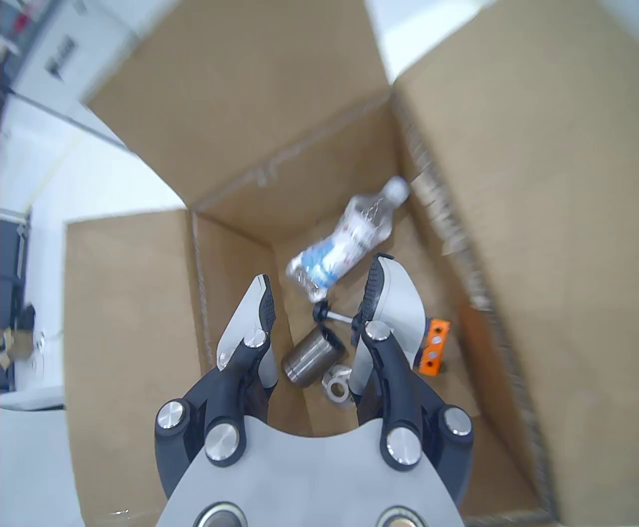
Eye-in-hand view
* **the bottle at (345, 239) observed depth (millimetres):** 277
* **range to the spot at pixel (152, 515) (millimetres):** 179
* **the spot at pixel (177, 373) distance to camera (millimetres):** 211
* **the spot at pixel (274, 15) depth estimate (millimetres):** 144
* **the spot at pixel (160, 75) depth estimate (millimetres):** 168
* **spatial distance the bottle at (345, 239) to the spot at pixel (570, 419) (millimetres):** 217
